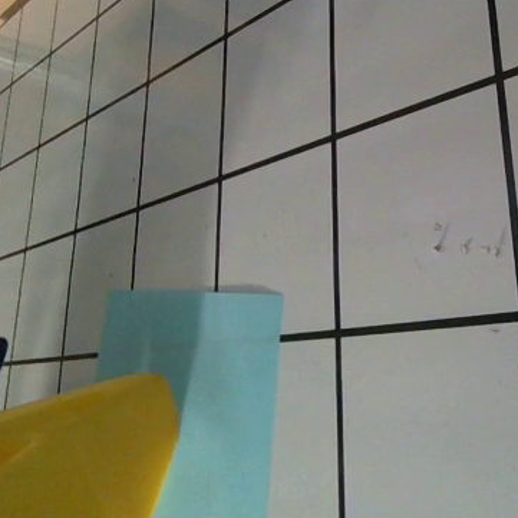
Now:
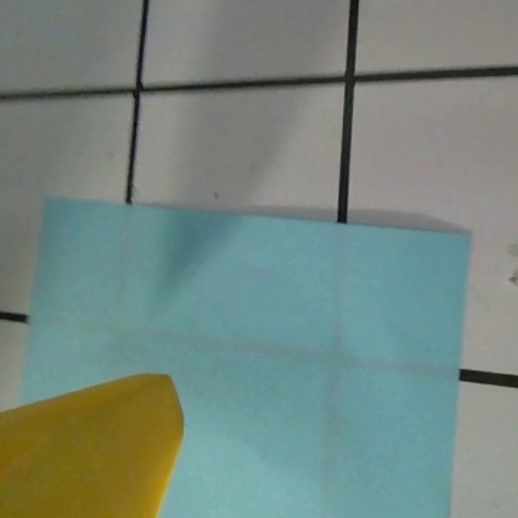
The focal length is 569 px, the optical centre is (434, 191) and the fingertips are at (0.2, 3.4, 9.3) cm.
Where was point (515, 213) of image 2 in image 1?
[435, 200]
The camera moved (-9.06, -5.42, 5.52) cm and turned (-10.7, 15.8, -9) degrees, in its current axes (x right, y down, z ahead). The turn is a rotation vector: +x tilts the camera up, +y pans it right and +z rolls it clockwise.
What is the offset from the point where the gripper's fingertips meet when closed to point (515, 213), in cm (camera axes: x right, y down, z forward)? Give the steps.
Same point in image 1: (435, 200)
Lens distortion: small
Corrected for the turn = (435, 200) rotated by (10.7, -15.8, 9) degrees = (280, 78)
Disparity in x = 280 − 515 = -235 px
Pixels from centre = 280 − 434 = -154 px
Depth = (focal length × move right − pixels from centre × move ahead) ÷ disparity = (569 × (-9.06) − (-154) × 5.52) ÷ (-235) = (-5155.14 − (-850.08)) ÷ (-235) = -4305.06 ÷ (-235) = 18.3 cm
Right of the camera = (x − centre x) × depth ÷ focal length = (515 − 434) × 18.3 ÷ 569 = 2.6 cm
Down from the camera = (y − centre y) × depth ÷ focal length = (213 − 191) × 18.3 ÷ 569 = 0.7 cm
From the fingertips = (right, down, depth) − fingertips = (2.6, 0.7, 18.3) − (0.2, 3.4, 9.3) = (2.4, -2.7, 9.0) cm
Is that point where the fingertips would close? no
